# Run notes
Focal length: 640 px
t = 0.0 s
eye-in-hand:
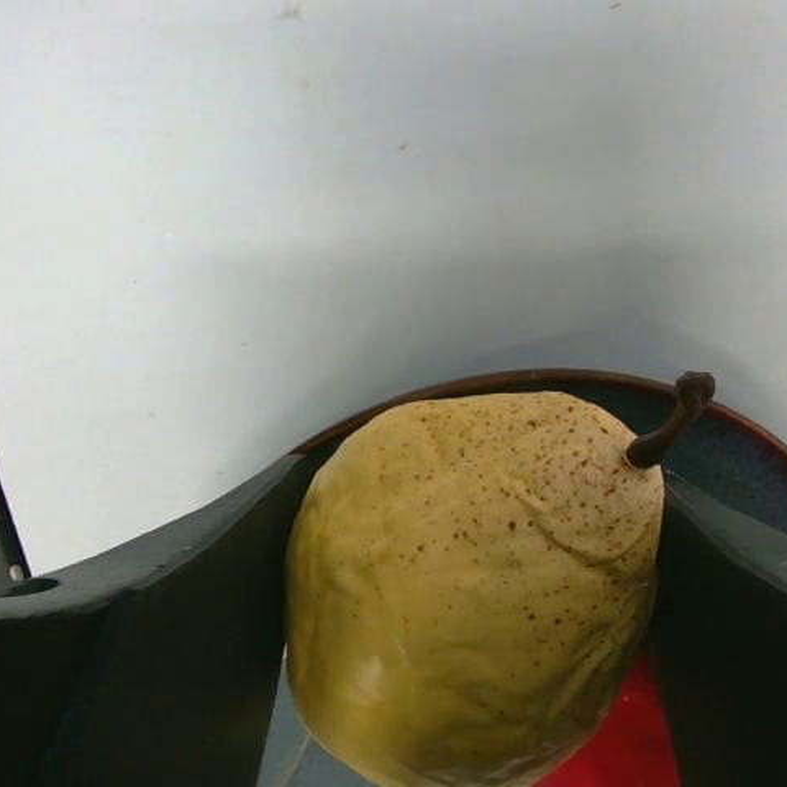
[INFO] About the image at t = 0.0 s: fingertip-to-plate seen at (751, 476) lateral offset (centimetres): 7.8 right
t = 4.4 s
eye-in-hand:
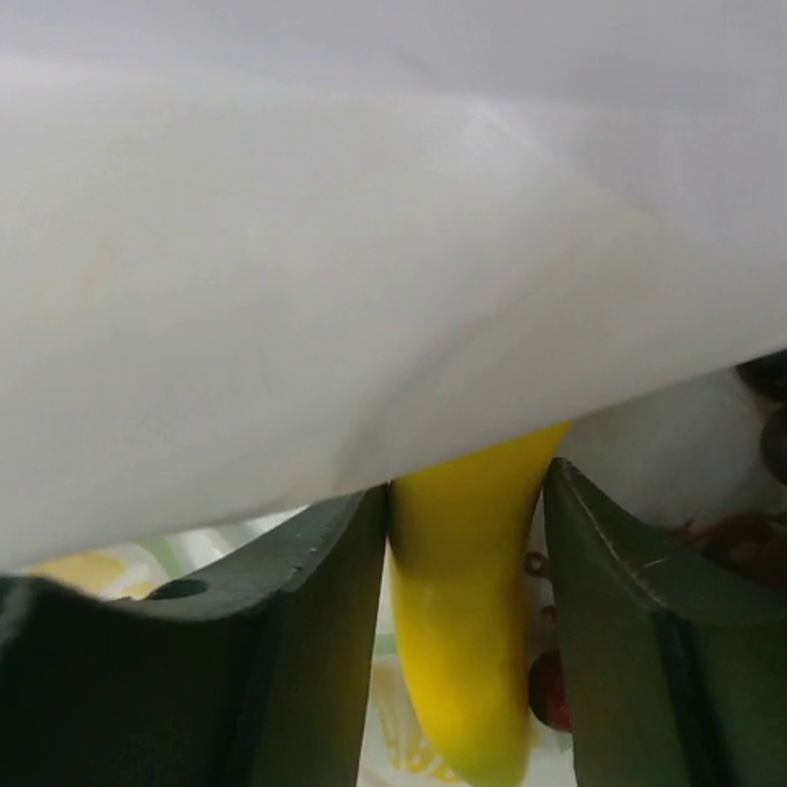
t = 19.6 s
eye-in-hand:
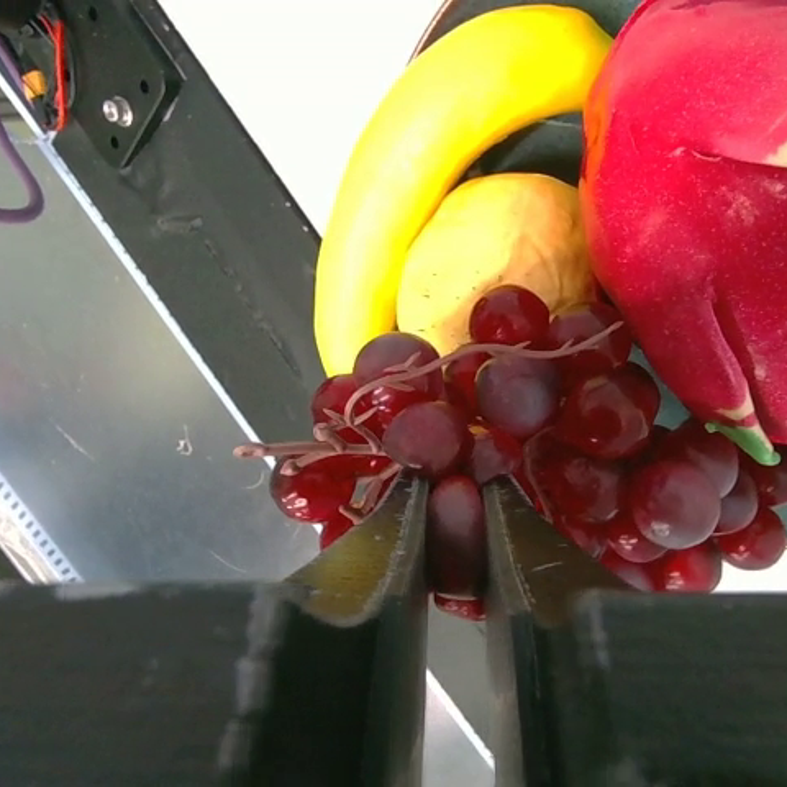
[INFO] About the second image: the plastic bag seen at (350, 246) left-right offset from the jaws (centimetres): 1.8 left
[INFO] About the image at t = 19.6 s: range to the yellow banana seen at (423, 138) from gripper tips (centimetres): 10.4
